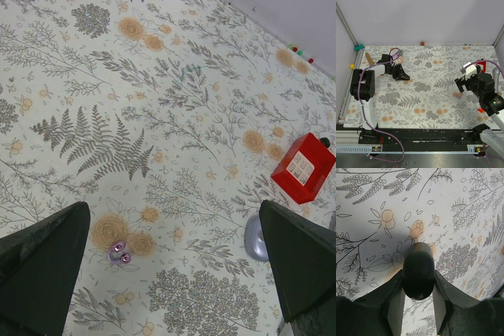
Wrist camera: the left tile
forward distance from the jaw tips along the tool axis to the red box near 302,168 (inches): 9.5
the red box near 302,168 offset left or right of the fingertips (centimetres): right by 21.0
